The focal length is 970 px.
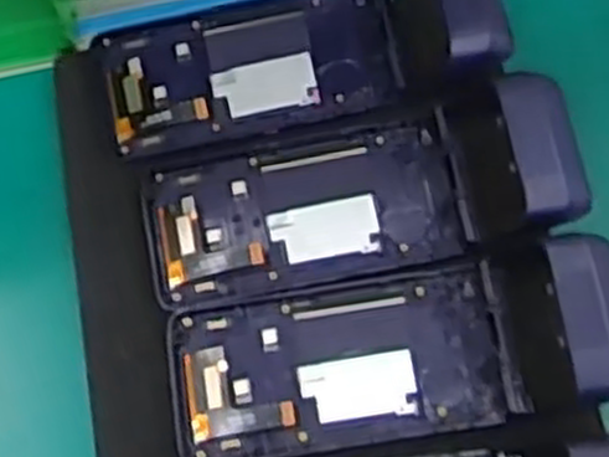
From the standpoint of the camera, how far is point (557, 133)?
0.48 metres

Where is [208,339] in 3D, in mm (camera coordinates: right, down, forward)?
(-49, 57, 501)

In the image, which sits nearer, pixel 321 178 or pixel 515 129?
pixel 515 129

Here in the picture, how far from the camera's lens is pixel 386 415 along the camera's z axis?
48.6 cm

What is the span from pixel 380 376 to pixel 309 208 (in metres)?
0.10

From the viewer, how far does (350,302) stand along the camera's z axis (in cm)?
50.4

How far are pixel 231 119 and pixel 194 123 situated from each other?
0.069 feet

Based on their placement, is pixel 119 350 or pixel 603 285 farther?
pixel 119 350

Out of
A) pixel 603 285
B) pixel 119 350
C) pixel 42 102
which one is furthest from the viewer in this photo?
pixel 42 102

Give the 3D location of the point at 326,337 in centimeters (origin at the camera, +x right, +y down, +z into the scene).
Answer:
(1.2, 5.6, 50.0)

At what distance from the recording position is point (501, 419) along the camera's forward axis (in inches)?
18.87

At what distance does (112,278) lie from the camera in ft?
1.69

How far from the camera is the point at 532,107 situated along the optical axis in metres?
0.48

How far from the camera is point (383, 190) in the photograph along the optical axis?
1.709 ft

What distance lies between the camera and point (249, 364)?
1.629 ft

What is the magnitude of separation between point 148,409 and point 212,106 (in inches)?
6.55

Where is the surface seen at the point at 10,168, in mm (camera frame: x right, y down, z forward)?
(-169, -35, 568)

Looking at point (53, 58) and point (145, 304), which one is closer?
point (145, 304)

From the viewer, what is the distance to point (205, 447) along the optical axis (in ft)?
1.58

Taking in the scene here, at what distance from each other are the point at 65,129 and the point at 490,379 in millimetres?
269

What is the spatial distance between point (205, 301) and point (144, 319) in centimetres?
3.3

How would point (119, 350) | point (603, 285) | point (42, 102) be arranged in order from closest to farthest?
point (603, 285) → point (119, 350) → point (42, 102)

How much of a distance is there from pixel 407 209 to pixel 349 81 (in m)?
0.08
